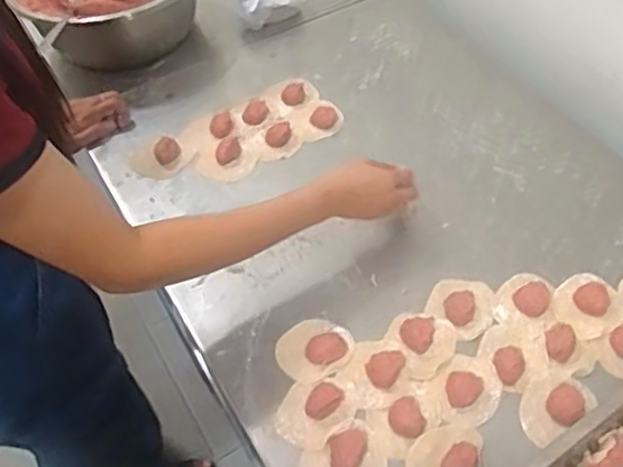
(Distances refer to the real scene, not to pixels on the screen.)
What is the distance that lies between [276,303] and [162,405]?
0.967 m

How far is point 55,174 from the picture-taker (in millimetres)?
589

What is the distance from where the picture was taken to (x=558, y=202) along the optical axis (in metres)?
0.847

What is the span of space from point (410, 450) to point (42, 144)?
0.444 m

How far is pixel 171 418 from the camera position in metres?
1.659

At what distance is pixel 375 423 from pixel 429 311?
0.144m

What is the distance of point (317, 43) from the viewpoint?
1.129 meters

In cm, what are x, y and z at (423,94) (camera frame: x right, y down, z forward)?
(17.7, -21.8, 102.1)

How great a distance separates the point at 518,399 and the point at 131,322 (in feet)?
4.130

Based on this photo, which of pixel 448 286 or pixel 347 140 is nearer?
pixel 448 286

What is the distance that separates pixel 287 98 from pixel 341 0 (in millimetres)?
317

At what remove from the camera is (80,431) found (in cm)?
99.0

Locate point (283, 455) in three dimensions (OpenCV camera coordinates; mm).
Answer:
(-26, 222, 690)

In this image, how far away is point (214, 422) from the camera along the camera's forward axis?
1.645 metres

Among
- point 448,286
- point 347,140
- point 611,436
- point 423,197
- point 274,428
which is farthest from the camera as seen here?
point 347,140

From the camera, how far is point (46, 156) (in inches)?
22.79

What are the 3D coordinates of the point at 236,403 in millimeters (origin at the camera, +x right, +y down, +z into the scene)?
(-77, 179, 728)

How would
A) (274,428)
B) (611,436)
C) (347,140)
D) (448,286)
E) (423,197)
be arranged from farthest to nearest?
1. (347,140)
2. (423,197)
3. (448,286)
4. (274,428)
5. (611,436)

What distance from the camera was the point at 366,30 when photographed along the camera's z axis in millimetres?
1139

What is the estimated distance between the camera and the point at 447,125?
0.970 m

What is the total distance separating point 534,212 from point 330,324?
309 millimetres

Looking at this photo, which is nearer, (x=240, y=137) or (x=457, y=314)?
(x=457, y=314)

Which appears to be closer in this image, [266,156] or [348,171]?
[348,171]
